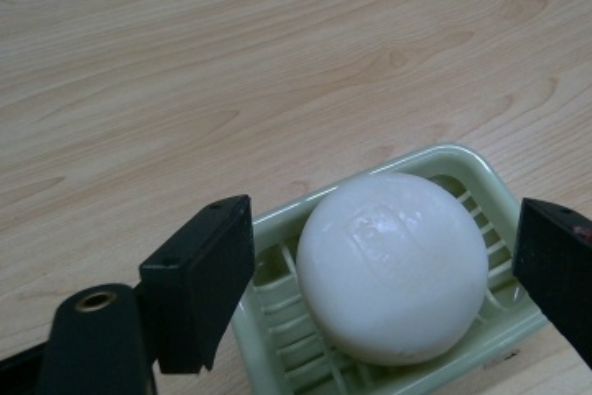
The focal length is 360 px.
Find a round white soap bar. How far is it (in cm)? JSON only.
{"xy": [393, 250], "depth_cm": 11.7}
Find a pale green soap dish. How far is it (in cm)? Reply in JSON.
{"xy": [296, 364], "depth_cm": 13.4}
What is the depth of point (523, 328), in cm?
12.5
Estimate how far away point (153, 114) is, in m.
0.207
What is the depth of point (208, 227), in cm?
7.7
